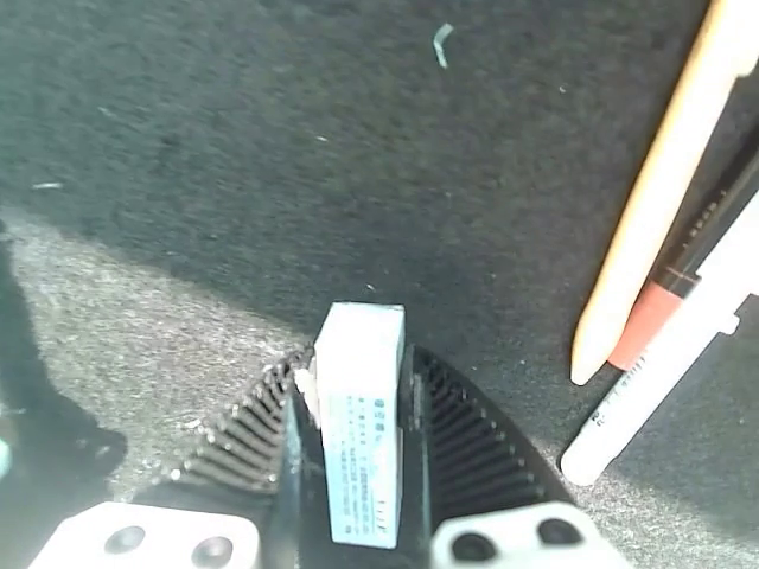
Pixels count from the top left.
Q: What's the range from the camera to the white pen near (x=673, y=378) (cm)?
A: about 15.5cm
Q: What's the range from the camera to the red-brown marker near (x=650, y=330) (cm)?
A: about 14.9cm
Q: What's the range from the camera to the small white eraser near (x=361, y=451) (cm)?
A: about 12.4cm
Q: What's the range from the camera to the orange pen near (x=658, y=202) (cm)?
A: about 13.2cm
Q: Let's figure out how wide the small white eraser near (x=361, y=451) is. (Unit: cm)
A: about 1.8cm
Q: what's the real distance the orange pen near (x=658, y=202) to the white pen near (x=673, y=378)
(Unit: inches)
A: about 2.2in
